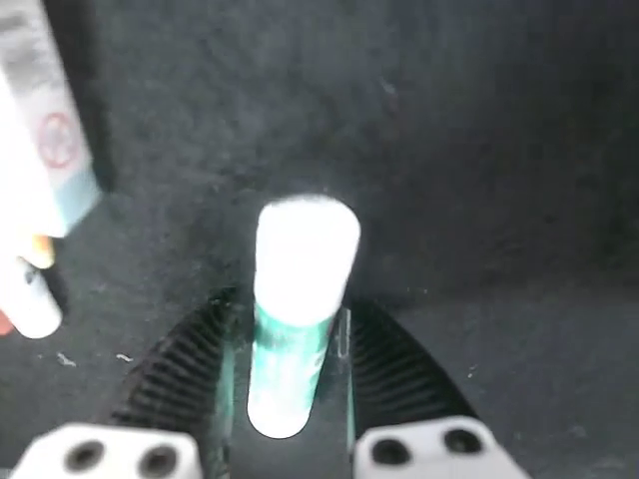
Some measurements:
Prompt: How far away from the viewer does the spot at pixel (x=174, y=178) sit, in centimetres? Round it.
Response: 10

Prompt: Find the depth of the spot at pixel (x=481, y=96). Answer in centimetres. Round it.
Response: 8

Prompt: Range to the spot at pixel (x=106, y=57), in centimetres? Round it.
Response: 8

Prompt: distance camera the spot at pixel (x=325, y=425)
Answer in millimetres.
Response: 161

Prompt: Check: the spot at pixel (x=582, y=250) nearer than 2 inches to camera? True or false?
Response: False

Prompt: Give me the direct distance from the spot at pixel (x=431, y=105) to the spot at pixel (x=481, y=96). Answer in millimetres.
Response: 9

